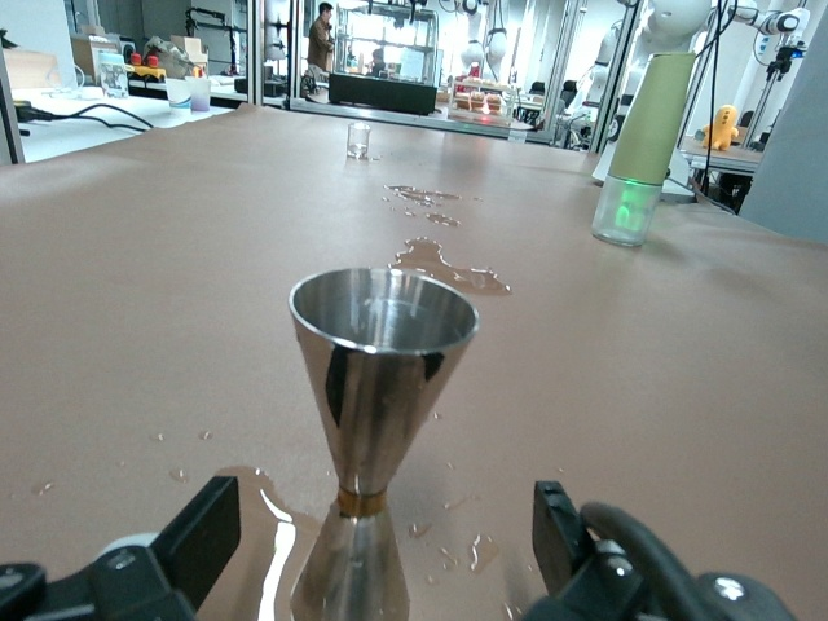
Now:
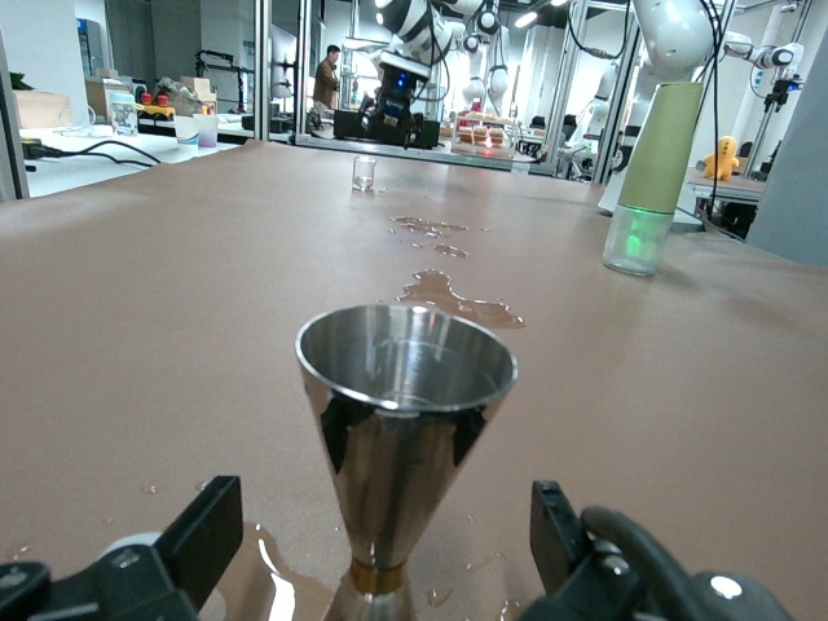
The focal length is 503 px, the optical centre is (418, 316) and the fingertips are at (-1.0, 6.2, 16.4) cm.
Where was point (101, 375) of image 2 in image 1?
[105, 336]
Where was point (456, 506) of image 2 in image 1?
[437, 455]
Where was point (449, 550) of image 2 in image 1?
[429, 492]
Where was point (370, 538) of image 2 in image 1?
[354, 468]
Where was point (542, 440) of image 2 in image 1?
[522, 400]
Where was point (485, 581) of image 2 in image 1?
[461, 519]
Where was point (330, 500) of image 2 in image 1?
[322, 448]
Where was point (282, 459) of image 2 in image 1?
[278, 412]
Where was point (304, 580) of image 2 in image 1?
[299, 516]
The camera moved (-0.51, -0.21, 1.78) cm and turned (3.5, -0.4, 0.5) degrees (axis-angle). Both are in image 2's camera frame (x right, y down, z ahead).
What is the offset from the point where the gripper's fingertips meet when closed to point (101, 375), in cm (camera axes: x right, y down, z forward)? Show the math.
Same point in image 1: (105, 336)
Lens distortion: small
Corrected for the turn = (105, 336) rotated by (-3.5, 0.4, -0.5) degrees = (109, 369)
Parallax in x = 109 - 101 = 8 px, too small to triangulate
Estimated depth ≈ 29.4 cm
Right of the camera ≈ -18.7 cm
Down from the camera ≈ 3.5 cm
From the fingertips = (right, down, depth) - fingertips = (-18.7, 3.5, 29.4) - (-1.0, 6.2, 16.4) = (-17.7, -2.7, 13.0) cm
Between the fingers? no
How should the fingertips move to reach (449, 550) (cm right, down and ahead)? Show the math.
Same point in image 1: (429, 492)
Lens distortion: small
Corrected for the turn = (429, 492) rotated by (-3.5, 0.4, -0.5) degrees = (435, 527)
Parallax in y = 527 - 550 = -23 px
Pixels from centre = 527 - 316 = 211 px
Depth = (focal length × move down - pixels from centre × move ahead) / parallax = (503 × (-0.21) - 211 × 1.78) / (-23) = (-105.63 - 375.58) / (-23) = -481.21 / (-23) = 20.9 cm
Right of the camera = (x - centre x) × depth / focal length = (449 - 418) × 20.9 / 503 = 1.3 cm
Down from the camera = (y - centre y) × depth / focal length = (550 - 316) × 20.9 / 503 = 9.7 cm
From the fingertips = (right, down, depth) - fingertips = (1.3, 9.7, 20.9) - (-1.0, 6.2, 16.4) = (2.3, 3.5, 4.5) cm
Between the fingers? no
